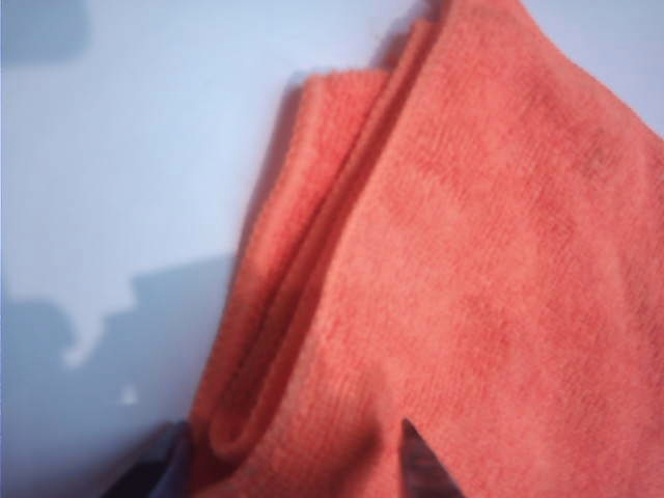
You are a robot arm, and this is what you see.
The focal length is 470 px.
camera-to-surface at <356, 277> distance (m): 0.108
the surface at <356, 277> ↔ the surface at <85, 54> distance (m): 0.075
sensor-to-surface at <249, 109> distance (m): 0.116
